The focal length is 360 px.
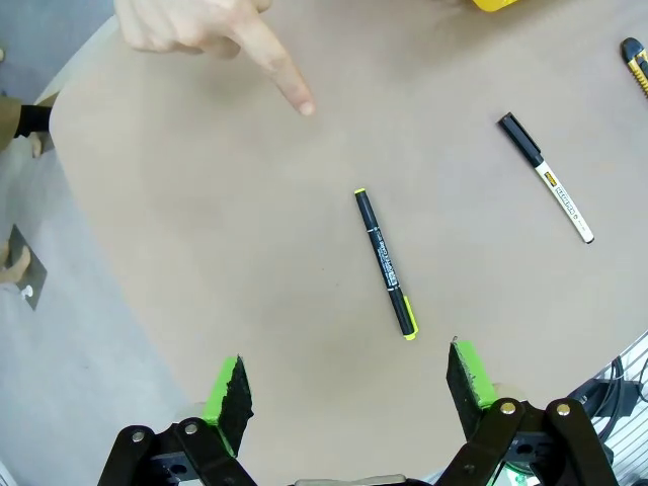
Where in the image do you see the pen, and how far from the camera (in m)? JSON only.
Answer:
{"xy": [385, 264], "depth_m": 0.300}

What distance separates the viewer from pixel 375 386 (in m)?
0.328

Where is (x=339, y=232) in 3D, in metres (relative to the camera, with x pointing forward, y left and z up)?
(0.311, -0.009, 0.025)

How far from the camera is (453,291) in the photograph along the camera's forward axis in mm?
306

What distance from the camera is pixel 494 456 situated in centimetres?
7.5

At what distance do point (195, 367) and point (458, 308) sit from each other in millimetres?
263

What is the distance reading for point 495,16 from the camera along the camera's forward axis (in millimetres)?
262

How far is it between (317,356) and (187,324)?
0.438 feet

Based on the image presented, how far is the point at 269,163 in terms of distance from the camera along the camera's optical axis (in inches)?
12.21

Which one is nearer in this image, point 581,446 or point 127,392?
point 581,446

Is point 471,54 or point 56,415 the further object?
point 56,415

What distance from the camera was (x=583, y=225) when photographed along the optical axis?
0.276 metres

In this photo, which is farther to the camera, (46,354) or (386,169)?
(46,354)

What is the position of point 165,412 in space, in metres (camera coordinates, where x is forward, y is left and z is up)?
(1.424, 0.726, -0.672)

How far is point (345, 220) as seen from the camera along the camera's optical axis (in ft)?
1.014

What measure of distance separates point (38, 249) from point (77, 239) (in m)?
0.317

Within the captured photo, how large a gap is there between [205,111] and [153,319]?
21.5 centimetres

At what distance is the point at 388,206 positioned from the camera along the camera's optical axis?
0.303 metres
